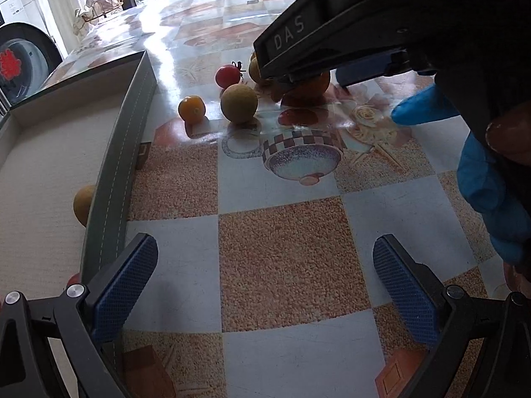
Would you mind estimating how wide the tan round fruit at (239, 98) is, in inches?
1.0
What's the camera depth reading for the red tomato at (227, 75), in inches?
7.8
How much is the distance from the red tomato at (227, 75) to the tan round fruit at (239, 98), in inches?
1.7
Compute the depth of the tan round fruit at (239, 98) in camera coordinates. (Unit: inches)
6.5
